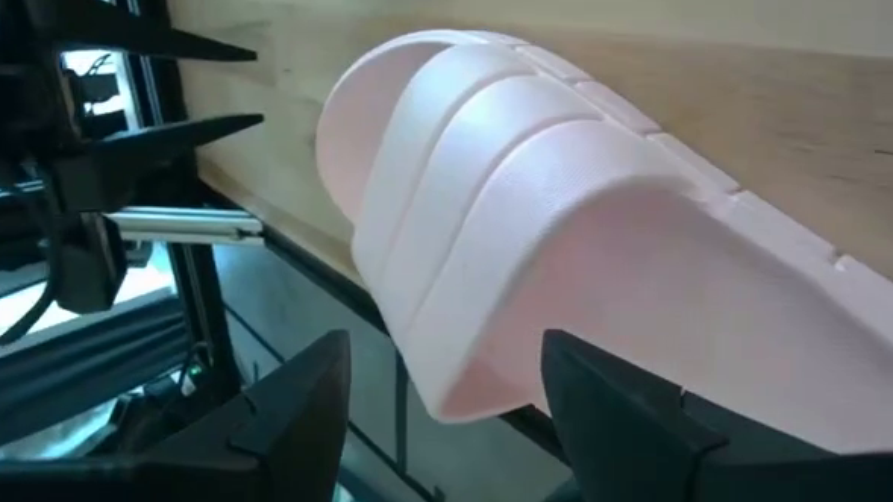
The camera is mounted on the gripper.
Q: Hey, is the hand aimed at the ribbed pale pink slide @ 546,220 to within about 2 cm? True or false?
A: false
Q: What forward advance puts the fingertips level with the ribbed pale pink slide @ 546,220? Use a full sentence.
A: Only counting the approach direction, the ribbed pale pink slide @ 546,220 is forward of the fingertip plane by 1.7 cm.
